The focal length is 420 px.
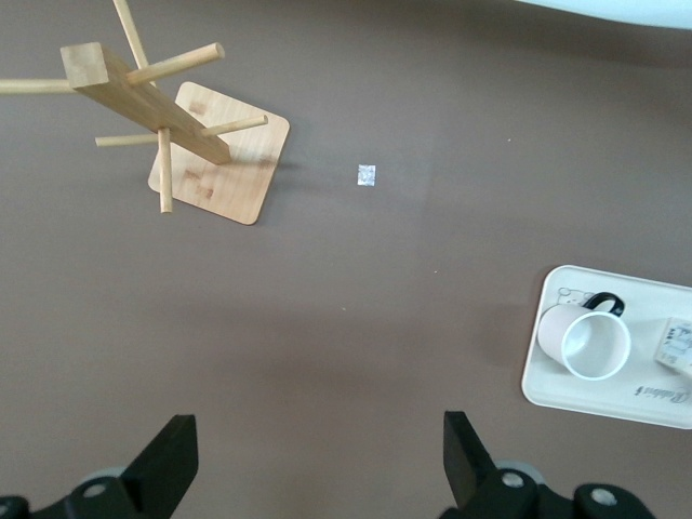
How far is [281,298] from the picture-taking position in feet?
2.03

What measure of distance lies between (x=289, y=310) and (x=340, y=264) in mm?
102

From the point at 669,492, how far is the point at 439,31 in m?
0.80

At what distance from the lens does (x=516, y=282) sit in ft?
2.07

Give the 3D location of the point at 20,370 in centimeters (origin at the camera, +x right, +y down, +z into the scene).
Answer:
(-48.5, 15.6, 61.2)

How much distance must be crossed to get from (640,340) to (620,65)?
415 millimetres

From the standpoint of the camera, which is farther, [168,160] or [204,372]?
[204,372]

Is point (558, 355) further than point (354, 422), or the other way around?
point (354, 422)

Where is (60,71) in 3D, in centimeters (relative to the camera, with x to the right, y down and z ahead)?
(-40.3, -26.8, 57.8)

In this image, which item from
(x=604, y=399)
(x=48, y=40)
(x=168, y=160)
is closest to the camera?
(x=168, y=160)

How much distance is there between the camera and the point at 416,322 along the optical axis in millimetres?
629

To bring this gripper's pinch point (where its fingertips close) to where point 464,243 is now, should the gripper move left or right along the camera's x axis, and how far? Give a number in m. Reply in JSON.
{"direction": "right", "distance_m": 0.181}

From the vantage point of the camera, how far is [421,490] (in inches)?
25.69

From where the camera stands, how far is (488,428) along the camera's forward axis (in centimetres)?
64.8

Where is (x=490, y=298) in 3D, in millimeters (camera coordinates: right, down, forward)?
(212, 52, 631)

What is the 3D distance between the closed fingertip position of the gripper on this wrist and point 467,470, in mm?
64

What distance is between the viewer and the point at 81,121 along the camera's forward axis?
1.921ft

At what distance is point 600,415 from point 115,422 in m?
0.75

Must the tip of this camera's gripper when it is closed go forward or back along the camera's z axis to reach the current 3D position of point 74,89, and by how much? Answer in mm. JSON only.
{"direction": "forward", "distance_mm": 103}

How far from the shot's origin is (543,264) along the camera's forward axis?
630 mm

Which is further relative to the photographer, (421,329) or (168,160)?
(421,329)

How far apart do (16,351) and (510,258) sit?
74.3 centimetres

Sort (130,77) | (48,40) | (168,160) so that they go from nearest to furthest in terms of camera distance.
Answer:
(130,77)
(168,160)
(48,40)

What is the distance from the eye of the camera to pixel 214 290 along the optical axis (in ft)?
2.01

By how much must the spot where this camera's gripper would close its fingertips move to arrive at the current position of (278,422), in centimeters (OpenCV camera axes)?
(-9.8, 17.7, 46.9)

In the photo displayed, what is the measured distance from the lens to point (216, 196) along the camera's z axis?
23.44 inches

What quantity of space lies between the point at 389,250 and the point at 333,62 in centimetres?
28.0
